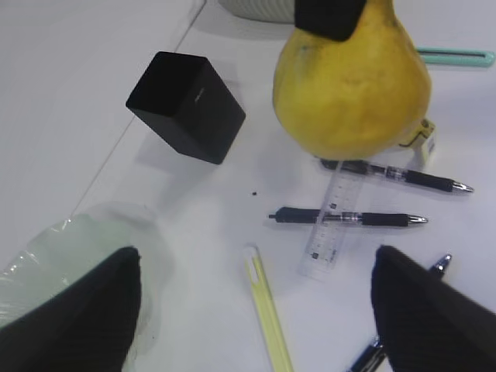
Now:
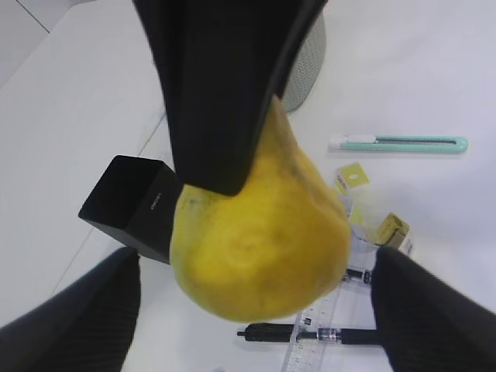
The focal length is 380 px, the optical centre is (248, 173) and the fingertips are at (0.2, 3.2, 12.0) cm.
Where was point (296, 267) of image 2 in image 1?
[393, 102]
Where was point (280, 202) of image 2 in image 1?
[384, 46]
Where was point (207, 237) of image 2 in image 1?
[318, 75]
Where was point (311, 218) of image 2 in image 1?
[407, 62]
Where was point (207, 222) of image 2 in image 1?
[318, 63]
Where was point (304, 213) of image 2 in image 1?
[403, 57]
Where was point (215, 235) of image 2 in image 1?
[325, 73]
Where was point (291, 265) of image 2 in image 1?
[389, 99]
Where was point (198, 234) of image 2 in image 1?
[310, 74]
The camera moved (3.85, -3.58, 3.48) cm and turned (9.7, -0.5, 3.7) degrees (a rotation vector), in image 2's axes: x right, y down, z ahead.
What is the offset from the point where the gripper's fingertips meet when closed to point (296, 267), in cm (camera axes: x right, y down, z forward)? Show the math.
Same point in image 1: (393, 102)
Lens distortion: small
Without the rotation = (393, 102) rotated by (-9.7, 0.5, -3.7) degrees = (391, 158)
Shift in y = 158 - 267 = -109 px
Pixels from centre = 158 - 173 = -15 px
Depth = (focal length * move down - pixels from centre * move ahead) / shift = (380 * (-3.58) - (-15) * 3.48) / (-109) = (-1360.4 - (-52.2)) / (-109) = -1308.2 / (-109) = 12.0 cm
Right of the camera = (x - centre x) * depth / focal length = (296 - 248) * 12.0 / 380 = 1.5 cm
Down from the camera = (y - centre y) * depth / focal length = (267 - 173) * 12.0 / 380 = 3.0 cm
Offset = (right, down, depth) - fingertips = (1.5, 3.0, 12.0) - (0.2, 3.2, 12.0) = (1.3, -0.2, 0.0) cm
Between the fingers? yes
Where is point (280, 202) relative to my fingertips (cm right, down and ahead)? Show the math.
Same point in image 1: (384, 46)
Lens distortion: small
Without the rotation = (384, 46) rotated by (-9.7, 0.5, -3.7) degrees = (376, 106)
Shift in x = 376 - 280 = 96 px
Pixels from centre = 376 - 248 = 128 px
Depth = (focal length * move right - pixels from centre * move ahead) / shift = (380 * 3.85 - 128 * 3.48) / 96 = (1463 - 445.44) / 96 = 1017.56 / 96 = 10.6 cm
Right of the camera = (x - centre x) * depth / focal length = (280 - 248) * 10.6 / 380 = 0.9 cm
Down from the camera = (y - centre y) * depth / focal length = (202 - 173) * 10.6 / 380 = 0.8 cm
Offset = (right, down, depth) - fingertips = (0.9, 0.8, 10.6) - (0.2, 3.2, 12.0) = (0.7, -2.4, -1.4) cm
Between the fingers? no
